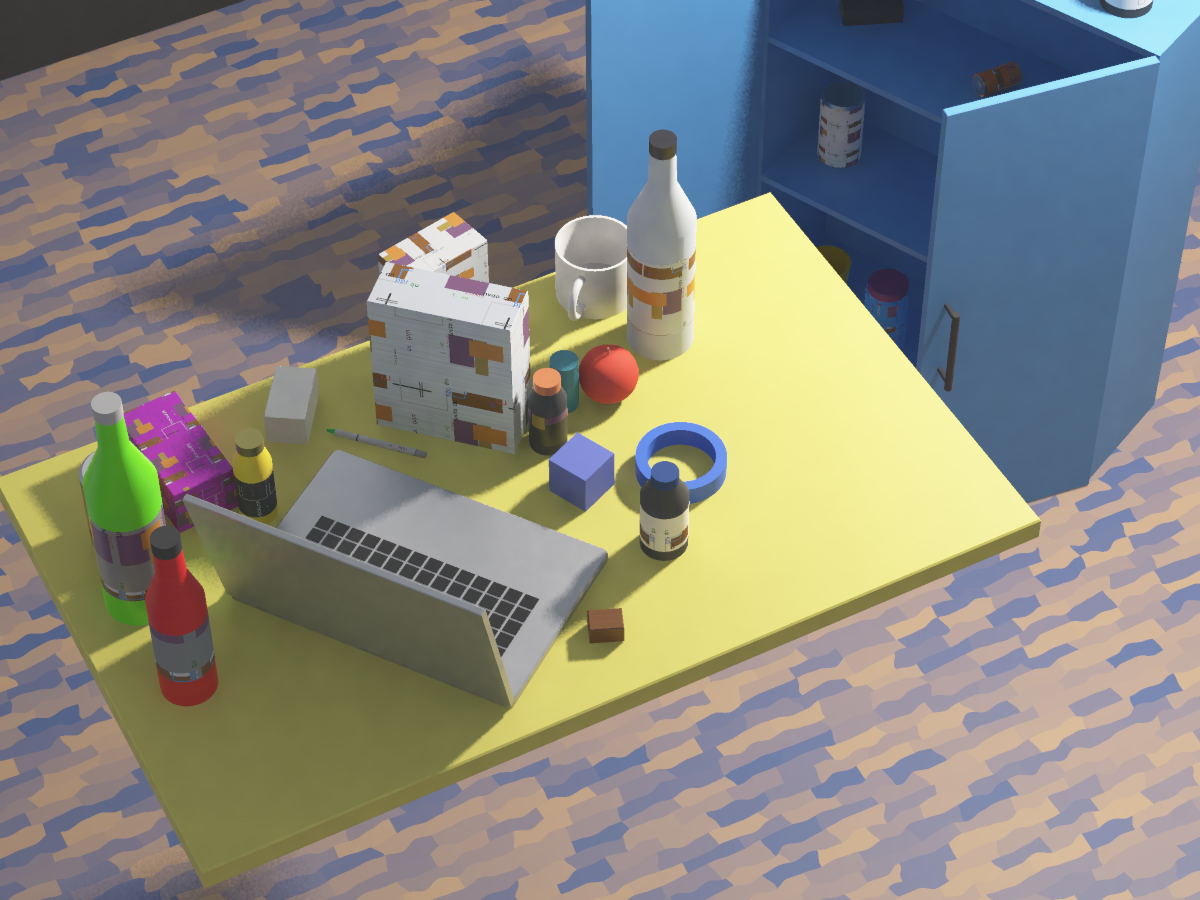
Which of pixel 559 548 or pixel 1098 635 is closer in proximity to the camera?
pixel 559 548

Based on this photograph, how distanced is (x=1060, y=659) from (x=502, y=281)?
1.111 meters

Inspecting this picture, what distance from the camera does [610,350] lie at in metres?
3.433

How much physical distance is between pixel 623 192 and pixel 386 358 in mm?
1201

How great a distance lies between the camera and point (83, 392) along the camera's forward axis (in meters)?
4.750

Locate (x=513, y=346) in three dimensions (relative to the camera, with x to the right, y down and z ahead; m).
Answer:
(-0.092, -0.110, 3.298)

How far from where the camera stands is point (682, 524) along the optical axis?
3277 millimetres

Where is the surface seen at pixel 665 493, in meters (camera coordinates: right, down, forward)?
(0.068, 0.045, 3.244)

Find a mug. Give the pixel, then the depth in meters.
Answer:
[591,267], 3.604 meters

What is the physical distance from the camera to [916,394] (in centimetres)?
347.1

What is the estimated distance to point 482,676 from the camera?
3.130 meters

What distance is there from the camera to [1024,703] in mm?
4340

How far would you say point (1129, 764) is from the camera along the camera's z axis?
4.268 m

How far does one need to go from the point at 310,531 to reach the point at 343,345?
1518mm

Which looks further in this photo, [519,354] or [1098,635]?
[1098,635]

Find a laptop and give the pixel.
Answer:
(417, 547)

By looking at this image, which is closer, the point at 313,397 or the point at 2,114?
the point at 313,397

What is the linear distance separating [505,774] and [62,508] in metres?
1.077

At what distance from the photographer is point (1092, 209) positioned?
163.99 inches
